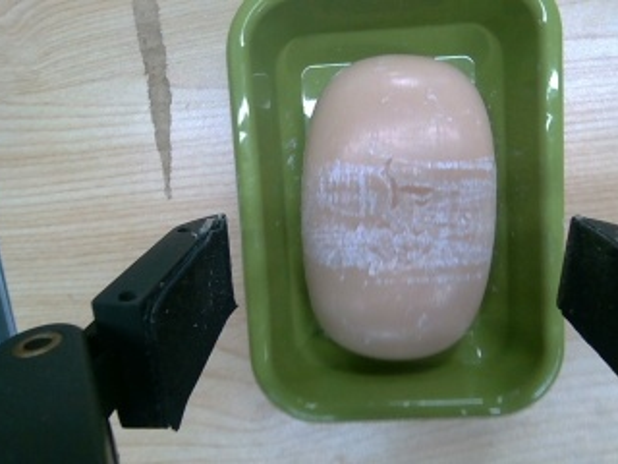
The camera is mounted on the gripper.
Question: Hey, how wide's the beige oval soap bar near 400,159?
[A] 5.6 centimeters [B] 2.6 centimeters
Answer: A

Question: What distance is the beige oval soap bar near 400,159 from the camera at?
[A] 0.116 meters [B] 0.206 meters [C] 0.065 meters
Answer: A

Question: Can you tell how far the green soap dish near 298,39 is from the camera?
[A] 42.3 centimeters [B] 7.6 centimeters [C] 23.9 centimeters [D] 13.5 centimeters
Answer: D

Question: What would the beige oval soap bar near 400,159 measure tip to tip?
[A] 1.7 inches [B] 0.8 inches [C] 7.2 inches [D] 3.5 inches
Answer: D

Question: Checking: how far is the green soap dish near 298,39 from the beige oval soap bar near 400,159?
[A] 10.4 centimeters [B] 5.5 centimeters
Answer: B

